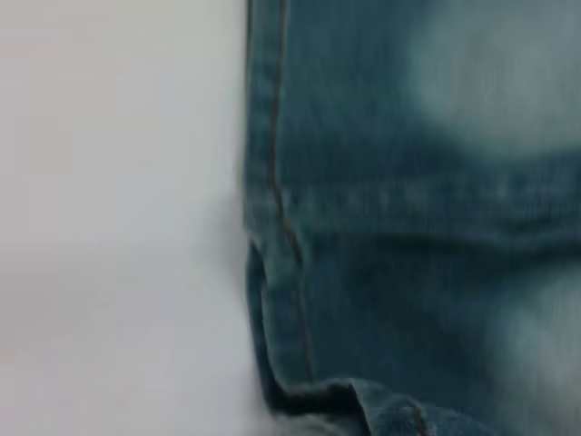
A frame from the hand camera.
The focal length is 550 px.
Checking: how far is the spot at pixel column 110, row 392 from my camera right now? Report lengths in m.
I'd estimate 0.240 meters.

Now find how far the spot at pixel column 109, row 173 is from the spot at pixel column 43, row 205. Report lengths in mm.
I'd say 35 millimeters.

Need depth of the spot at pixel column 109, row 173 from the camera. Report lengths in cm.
It's roughly 27.0 centimeters from the lens.

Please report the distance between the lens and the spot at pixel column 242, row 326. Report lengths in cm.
I'd say 24.6 centimeters.

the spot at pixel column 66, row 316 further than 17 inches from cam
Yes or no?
No.

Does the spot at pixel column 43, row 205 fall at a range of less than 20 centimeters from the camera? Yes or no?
No.

